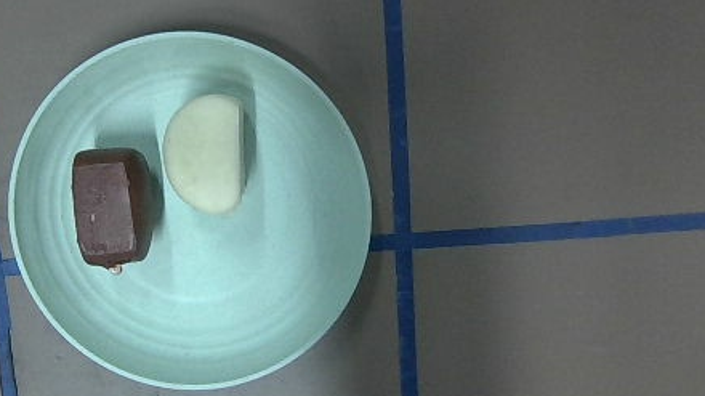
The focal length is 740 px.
narrower than 10 inches, the pale green plate?
Answer:
yes
